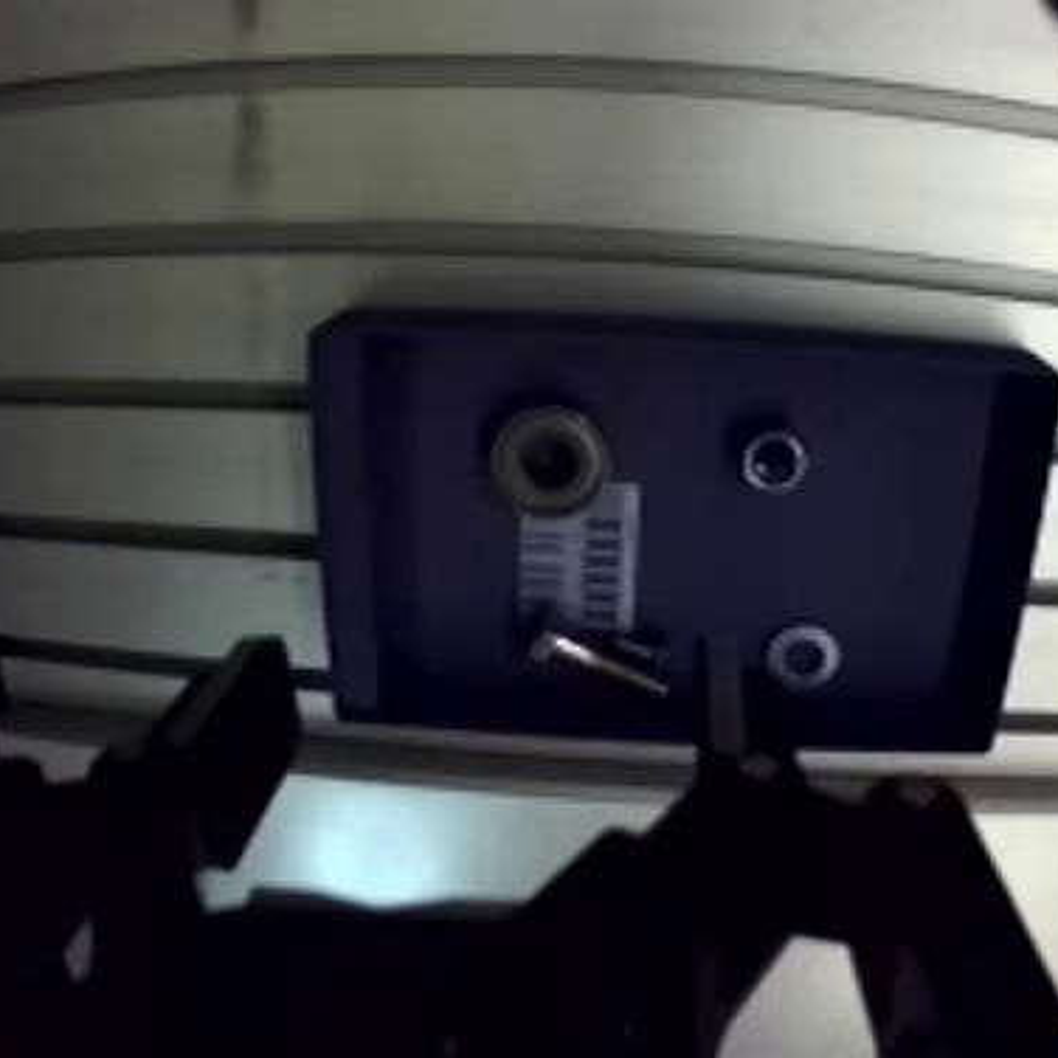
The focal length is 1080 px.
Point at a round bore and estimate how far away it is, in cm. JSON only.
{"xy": [550, 460], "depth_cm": 31.5}
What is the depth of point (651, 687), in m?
0.34
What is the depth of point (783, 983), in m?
0.40
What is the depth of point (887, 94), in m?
0.29
